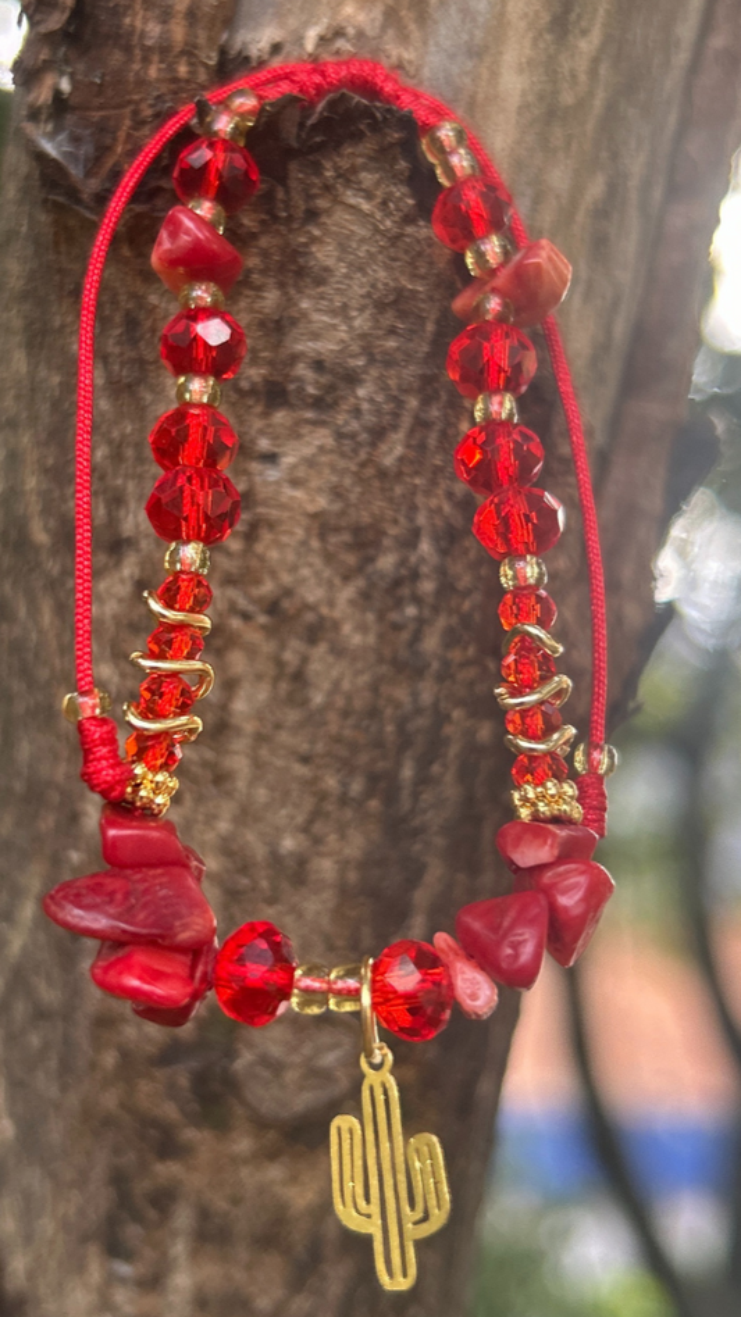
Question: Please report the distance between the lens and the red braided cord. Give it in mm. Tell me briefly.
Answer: Looking through the camera, the red braided cord is about 88 mm away.

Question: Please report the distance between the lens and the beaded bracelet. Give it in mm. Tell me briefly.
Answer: Looking through the camera, the beaded bracelet is about 87 mm away.

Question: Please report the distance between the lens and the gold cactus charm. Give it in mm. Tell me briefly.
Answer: Looking through the camera, the gold cactus charm is about 88 mm away.

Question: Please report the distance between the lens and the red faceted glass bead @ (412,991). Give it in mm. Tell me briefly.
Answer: Looking through the camera, the red faceted glass bead @ (412,991) is about 87 mm away.

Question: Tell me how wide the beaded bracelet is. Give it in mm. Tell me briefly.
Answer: The breadth of the beaded bracelet is about 43 mm.

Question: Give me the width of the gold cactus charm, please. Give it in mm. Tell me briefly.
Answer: The physical width of the gold cactus charm comes out to 9 mm.

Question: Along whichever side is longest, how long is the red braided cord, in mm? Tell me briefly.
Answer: Judging from the image, the red braided cord is about 64 mm long.

